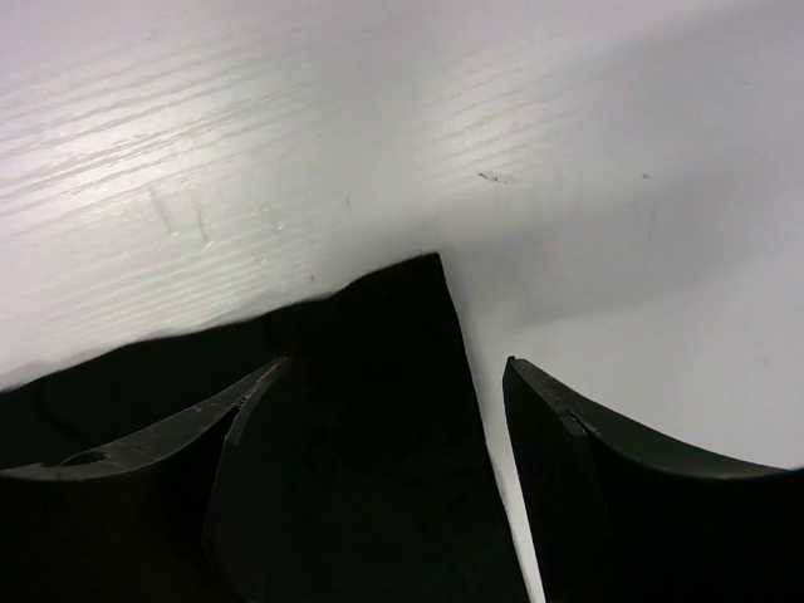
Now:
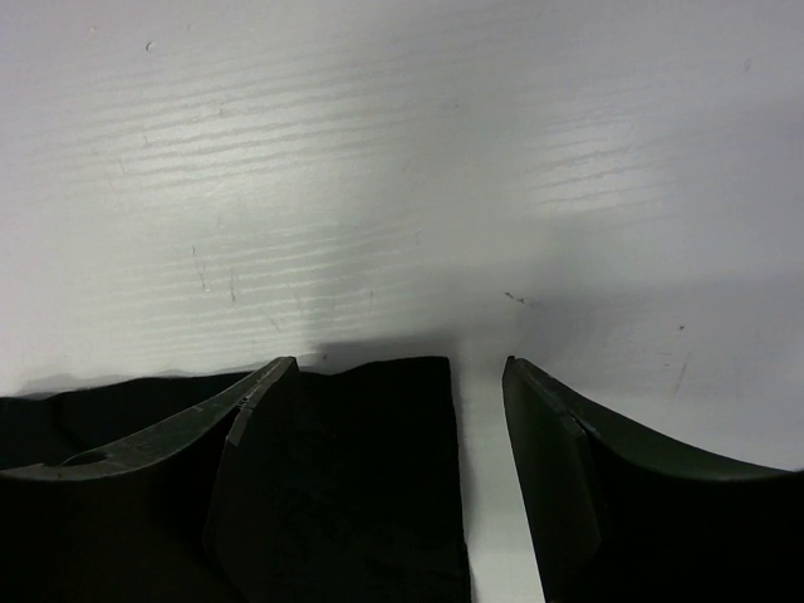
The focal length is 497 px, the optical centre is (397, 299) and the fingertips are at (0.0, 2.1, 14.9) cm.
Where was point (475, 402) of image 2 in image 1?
[470, 291]
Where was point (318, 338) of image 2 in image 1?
[302, 259]
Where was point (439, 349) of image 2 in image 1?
[427, 245]
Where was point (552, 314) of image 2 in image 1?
[528, 188]
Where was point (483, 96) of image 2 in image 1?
out of view
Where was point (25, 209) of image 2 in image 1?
out of view
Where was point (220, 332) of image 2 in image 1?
[197, 276]
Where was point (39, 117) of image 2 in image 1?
out of view
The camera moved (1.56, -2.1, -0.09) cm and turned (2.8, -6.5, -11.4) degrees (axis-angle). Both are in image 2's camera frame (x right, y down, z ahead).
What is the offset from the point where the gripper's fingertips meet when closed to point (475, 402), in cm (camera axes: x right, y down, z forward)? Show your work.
Match in image 1: (470, 291)
Lens distortion: small
Corrected for the turn = (470, 291) rotated by (-2.8, 6.5, 11.4) degrees = (526, 336)
Shift in y = 336 - 402 = -66 px
Pixels from centre = 336 - 299 = 37 px
Depth = (focal length * move down - pixels from centre * move ahead) / shift = (497 * (-2.1) - 37 * (-0.09)) / (-66) = (-1043.7 - (-3.33)) / (-66) = -1040.37 / (-66) = 15.8 cm
Right of the camera = (x - centre x) * depth / focal length = (475 - 397) * 15.8 / 497 = 2.5 cm
Down from the camera = (y - centre y) * depth / focal length = (402 - 299) * 15.8 / 497 = 3.3 cm
From the fingertips = (right, down, depth) - fingertips = (2.5, 3.3, 15.8) - (0.0, 2.1, 14.9) = (2.5, 1.2, 0.9) cm
Would closing now pinch that exact spot? maybe
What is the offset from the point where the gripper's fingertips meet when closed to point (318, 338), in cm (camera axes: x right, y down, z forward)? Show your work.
Match in image 1: (302, 259)
Lens distortion: small
Corrected for the turn = (302, 259) rotated by (-2.8, 6.5, 11.4) degrees = (366, 272)
Shift in y = 272 - 338 = -66 px
Pixels from centre = 272 - 299 = -27 px
Depth = (focal length * move down - pixels from centre * move ahead) / shift = (497 * (-2.1) - (-27) * (-0.09)) / (-66) = (-1043.7 - 2.43) / (-66) = -1046.13 / (-66) = 15.9 cm
Right of the camera = (x - centre x) * depth / focal length = (318 - 397) * 15.9 / 497 = -2.5 cm
Down from the camera = (y - centre y) * depth / focal length = (338 - 299) * 15.9 / 497 = 1.2 cm
From the fingertips = (right, down, depth) - fingertips = (-2.5, 1.2, 15.9) - (0.0, 2.1, 14.9) = (-2.5, -0.9, 1.0) cm
Would closing now pinch that exact spot? maybe
